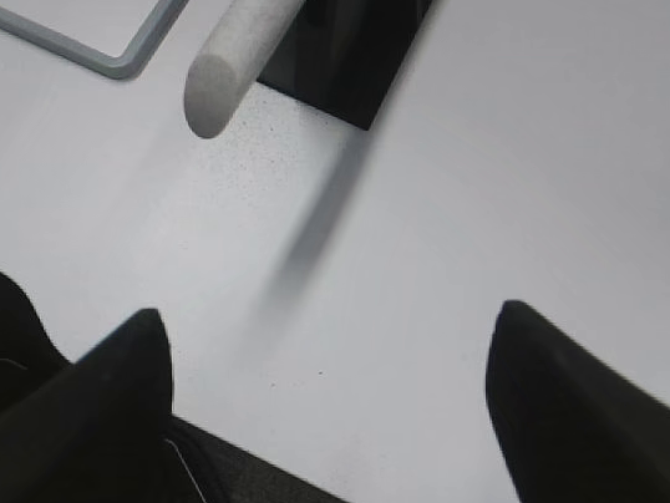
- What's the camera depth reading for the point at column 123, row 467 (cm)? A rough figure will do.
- Roughly 10 centimeters from the viewpoint.
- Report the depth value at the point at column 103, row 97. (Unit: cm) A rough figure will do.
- 35 centimeters or so.
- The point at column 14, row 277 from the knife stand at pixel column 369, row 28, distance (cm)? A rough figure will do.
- It's about 24 centimeters.
